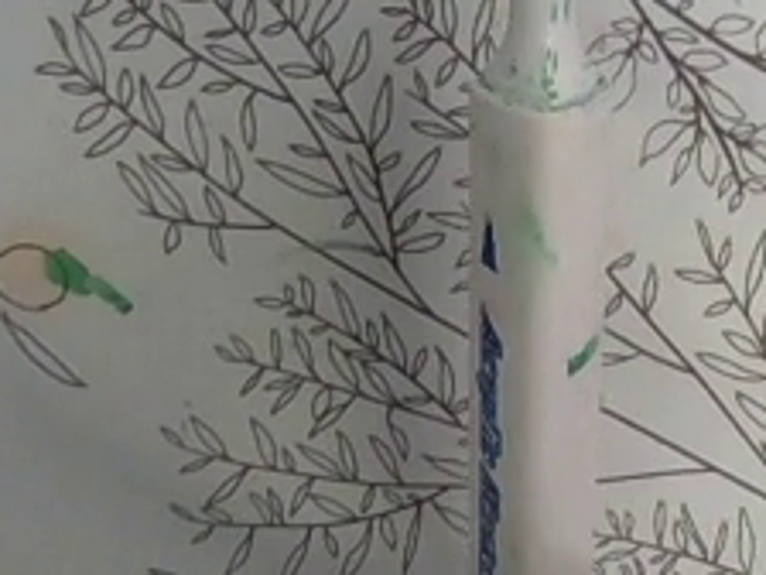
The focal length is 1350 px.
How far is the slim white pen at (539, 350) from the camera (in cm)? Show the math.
Real span ≈ 1.1 cm
Endpoints: (473, 350), (596, 350)
Apparent span = 596 - 473 = 123 px
Depth = focal length · real span / apparent span = 1350 · 1.1 / 123 = 12.1 cm
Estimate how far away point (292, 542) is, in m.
0.170
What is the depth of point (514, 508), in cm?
13.0
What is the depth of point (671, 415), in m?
0.168
